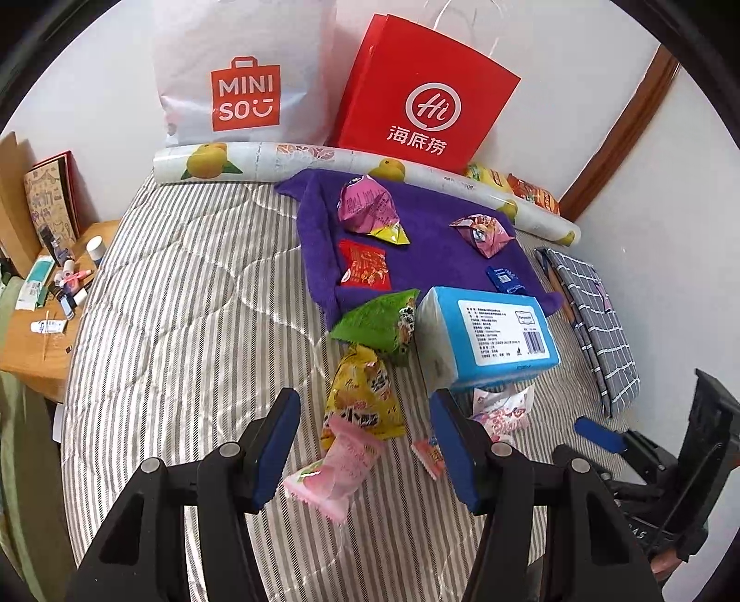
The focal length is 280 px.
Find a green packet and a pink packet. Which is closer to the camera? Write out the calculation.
Green packet: pixel (379, 324), depth ≈ 21.6 cm
Pink packet: pixel (335, 472), depth ≈ 17.5 cm
Depths: 17.5 < 21.6
Answer: pink packet
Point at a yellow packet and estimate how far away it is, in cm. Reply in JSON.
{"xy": [363, 398], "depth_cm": 19.7}
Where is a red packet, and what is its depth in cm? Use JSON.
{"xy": [363, 268], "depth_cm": 27.5}
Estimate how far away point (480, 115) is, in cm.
32.9
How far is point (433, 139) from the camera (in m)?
0.368
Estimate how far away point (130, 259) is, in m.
0.226
